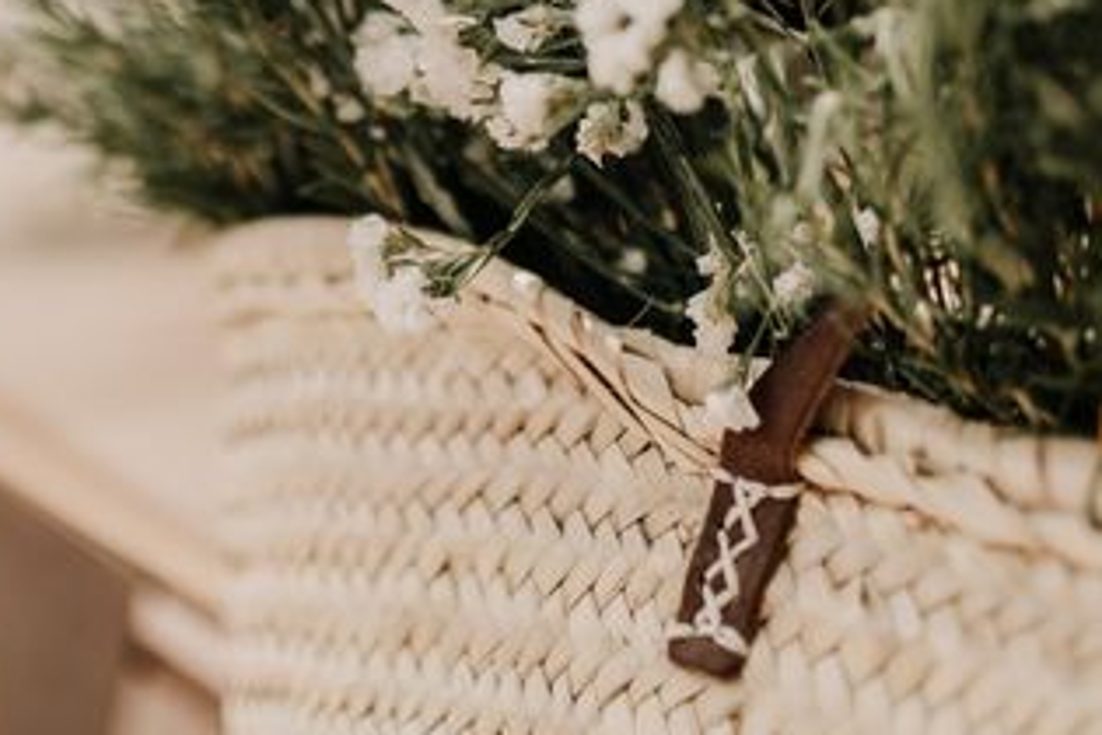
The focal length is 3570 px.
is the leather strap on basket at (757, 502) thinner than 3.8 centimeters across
Yep

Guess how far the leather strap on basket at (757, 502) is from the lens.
Roughly 95.0 centimeters.

